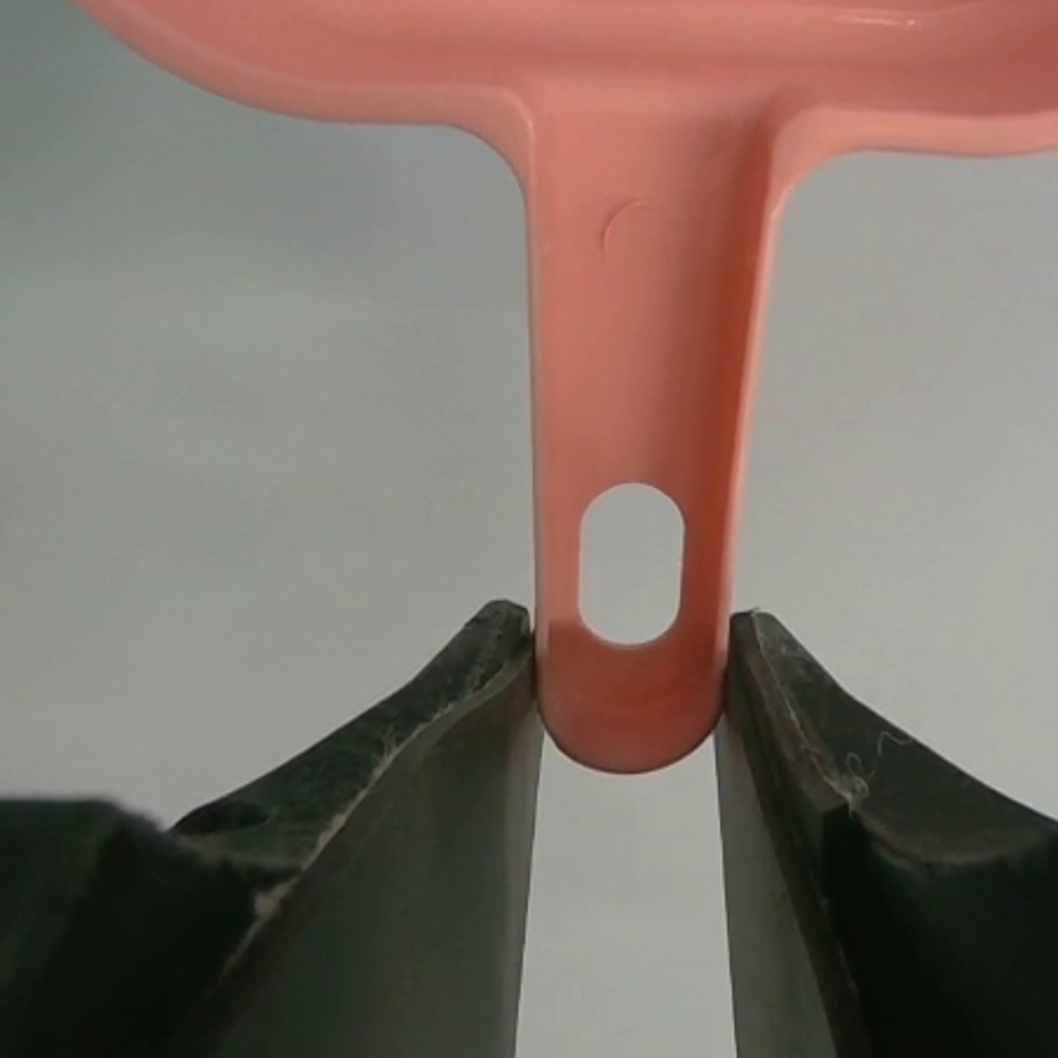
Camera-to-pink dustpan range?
approx. 131mm
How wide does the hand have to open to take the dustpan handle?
approx. 24mm
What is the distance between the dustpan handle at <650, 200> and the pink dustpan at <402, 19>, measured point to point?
approx. 48mm
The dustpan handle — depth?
approx. 111mm
